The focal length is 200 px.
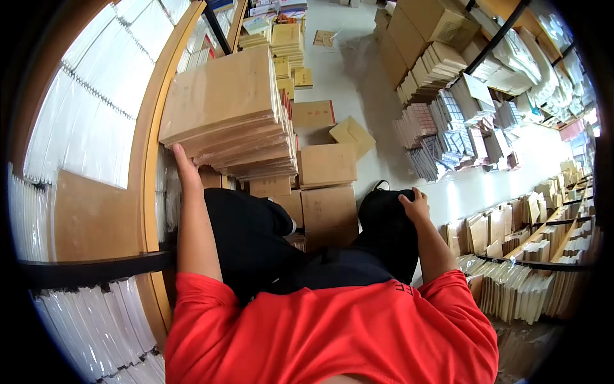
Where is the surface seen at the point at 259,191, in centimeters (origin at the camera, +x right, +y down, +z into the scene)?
(-22.9, 4.7, 88.1)

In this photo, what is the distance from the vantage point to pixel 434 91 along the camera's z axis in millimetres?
994

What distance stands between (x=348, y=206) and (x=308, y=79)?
95.0cm

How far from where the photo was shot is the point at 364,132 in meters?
1.170

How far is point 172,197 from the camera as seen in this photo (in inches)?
18.56

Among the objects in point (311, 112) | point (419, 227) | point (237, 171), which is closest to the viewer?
point (419, 227)

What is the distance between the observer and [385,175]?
117.4cm

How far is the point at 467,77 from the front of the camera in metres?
0.746

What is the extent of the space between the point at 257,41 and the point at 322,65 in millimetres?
637

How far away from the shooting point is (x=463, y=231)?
99.8cm

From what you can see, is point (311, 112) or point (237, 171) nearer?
point (237, 171)

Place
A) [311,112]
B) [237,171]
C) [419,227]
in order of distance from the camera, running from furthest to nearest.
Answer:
[311,112] → [237,171] → [419,227]

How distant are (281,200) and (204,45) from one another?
33.23 inches

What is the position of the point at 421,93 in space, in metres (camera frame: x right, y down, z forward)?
(0.734, -0.576, 1.041)

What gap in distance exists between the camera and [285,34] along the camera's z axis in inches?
41.58

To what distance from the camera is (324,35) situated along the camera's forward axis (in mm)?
1400

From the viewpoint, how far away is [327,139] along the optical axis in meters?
1.150

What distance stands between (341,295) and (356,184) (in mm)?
903

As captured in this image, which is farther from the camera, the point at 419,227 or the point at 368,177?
the point at 368,177

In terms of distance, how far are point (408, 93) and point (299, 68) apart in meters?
0.805

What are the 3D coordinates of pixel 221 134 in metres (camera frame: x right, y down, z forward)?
(-0.187, -0.102, 0.384)

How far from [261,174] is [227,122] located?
0.463 metres
